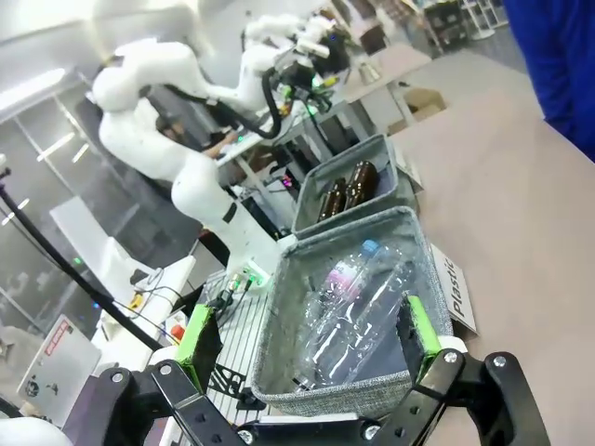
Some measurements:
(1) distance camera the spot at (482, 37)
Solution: 357.9 cm.
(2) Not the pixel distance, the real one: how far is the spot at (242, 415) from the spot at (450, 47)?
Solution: 487.0 cm.
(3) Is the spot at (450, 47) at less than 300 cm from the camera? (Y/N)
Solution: N.
